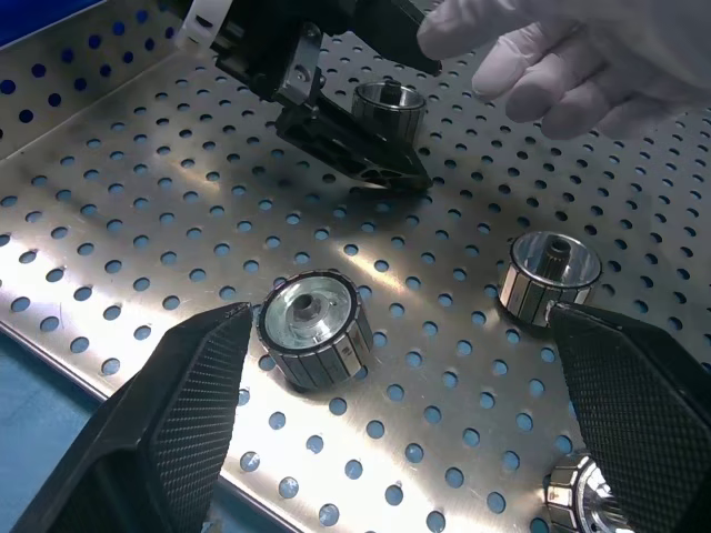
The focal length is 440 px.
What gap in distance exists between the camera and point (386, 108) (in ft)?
0.833

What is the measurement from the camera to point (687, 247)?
0.246 m

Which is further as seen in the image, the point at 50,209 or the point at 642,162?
the point at 642,162

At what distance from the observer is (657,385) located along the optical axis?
0.223ft

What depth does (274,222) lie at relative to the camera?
23.3 centimetres

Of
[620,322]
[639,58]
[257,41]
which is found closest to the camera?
[620,322]

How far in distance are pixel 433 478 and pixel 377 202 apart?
14.2 centimetres

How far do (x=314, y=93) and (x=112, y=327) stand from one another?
13.7 centimetres

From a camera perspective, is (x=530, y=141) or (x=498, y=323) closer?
(x=498, y=323)

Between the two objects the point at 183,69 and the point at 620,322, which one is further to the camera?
the point at 183,69

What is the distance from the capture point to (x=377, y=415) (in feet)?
0.587

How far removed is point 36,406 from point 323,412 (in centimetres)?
11.8

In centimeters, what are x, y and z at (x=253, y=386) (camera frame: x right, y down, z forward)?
(-4.0, 5.1, 18.3)

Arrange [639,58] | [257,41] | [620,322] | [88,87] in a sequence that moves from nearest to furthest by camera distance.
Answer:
[620,322] < [639,58] < [257,41] < [88,87]

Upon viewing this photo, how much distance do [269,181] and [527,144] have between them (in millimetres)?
169

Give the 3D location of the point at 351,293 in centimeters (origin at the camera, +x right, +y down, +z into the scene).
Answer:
(0.1, 1.1, 17.6)

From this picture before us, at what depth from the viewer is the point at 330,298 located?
0.177 meters

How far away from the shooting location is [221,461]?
0.268 ft

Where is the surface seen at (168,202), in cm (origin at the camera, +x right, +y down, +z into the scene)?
(-9.7, -3.4, 23.4)

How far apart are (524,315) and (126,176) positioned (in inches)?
8.69

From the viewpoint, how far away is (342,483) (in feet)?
0.539

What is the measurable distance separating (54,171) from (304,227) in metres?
0.143

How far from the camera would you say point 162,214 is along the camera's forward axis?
230 mm
